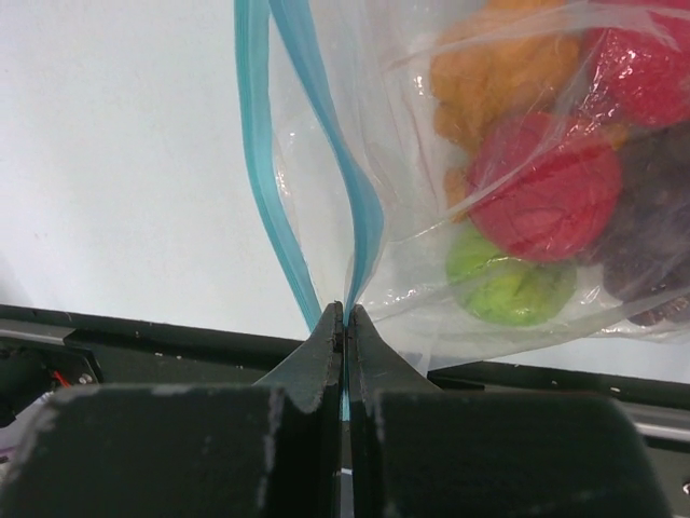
Distance of the teal zip strip near [259, 162] from the lens? Round it. Reply in plain English.

Close to 31 centimeters.

Could you figure out which of the surface at [550, 45] and the surface at [84, 134] is farther away? Reply in plain English.

The surface at [84, 134] sits farther back.

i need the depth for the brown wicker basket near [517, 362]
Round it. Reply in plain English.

I can't spot any brown wicker basket.

